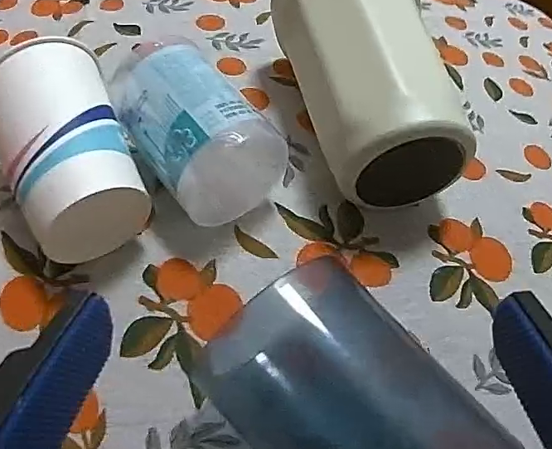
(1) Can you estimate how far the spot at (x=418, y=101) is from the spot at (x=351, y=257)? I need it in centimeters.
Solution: 7.9 cm
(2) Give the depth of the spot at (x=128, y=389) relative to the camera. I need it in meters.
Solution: 0.189 m
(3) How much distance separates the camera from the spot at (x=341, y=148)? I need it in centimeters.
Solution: 22.1 cm
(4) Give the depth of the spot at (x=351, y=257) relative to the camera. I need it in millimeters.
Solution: 238 mm
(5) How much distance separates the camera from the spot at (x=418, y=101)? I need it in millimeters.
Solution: 204 mm
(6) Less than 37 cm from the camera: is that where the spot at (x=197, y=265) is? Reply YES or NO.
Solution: YES
